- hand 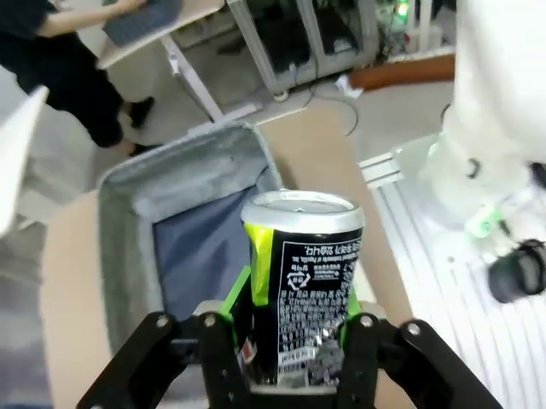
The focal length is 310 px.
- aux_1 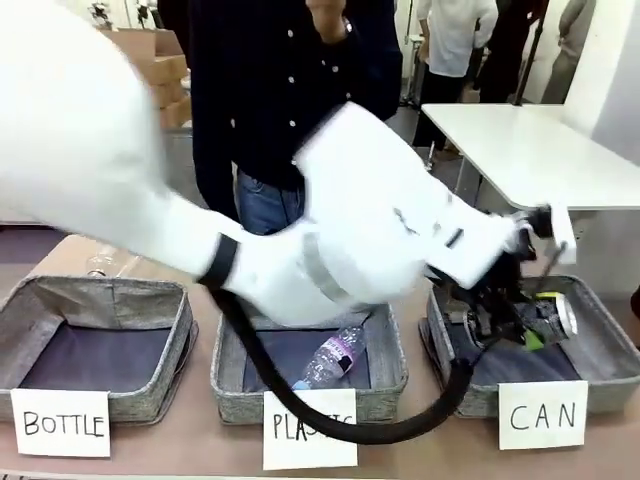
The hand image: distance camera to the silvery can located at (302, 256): 4.1in.
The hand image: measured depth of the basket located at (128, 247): 15.1in.
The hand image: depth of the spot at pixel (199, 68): 76.9in.
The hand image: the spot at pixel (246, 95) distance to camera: 67.3in.
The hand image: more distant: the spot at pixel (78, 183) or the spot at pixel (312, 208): The spot at pixel (78, 183).
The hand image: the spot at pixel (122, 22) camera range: 37.3in.
